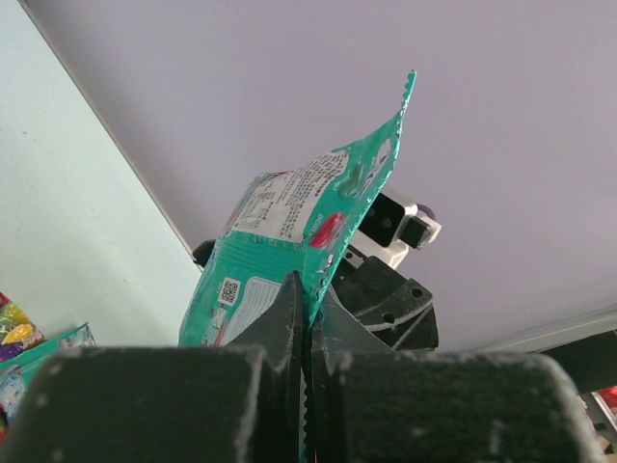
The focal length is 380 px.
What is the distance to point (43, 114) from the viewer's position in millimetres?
559

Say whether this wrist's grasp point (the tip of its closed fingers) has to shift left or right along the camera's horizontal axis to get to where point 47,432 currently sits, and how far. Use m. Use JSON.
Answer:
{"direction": "left", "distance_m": 0.019}

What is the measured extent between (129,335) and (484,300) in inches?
25.69

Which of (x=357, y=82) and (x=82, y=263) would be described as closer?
(x=82, y=263)

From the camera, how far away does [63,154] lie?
22.11 inches

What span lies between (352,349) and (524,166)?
69.0cm

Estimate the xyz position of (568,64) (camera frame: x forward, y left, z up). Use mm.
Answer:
(578, -398, 264)

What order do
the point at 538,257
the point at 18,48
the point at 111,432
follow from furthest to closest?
the point at 538,257 → the point at 18,48 → the point at 111,432

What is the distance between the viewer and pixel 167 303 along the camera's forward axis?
0.631m

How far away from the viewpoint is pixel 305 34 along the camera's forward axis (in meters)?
0.616

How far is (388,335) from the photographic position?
255mm

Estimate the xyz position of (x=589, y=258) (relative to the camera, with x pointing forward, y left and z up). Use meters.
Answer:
(0.695, -0.518, -0.044)

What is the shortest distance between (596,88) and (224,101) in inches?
24.12

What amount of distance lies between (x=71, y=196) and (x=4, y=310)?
216mm

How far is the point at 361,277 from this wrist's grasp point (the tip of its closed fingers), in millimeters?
150

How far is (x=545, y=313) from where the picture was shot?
0.752 metres

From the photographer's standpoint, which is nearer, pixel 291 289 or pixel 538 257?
pixel 291 289

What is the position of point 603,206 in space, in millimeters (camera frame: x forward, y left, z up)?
(655, -512, 48)

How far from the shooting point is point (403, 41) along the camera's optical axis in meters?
0.599

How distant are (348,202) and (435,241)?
632 mm

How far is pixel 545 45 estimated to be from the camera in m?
0.573

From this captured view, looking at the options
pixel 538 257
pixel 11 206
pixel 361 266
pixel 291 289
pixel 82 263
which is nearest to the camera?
pixel 291 289

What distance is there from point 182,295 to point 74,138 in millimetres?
311

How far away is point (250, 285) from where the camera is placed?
16.0 centimetres

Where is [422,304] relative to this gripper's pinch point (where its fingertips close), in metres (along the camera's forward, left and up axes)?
(0.114, -0.079, -0.031)

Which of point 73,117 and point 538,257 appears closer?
point 73,117

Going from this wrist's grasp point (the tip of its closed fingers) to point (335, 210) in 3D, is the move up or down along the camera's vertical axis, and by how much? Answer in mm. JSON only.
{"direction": "up", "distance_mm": 26}
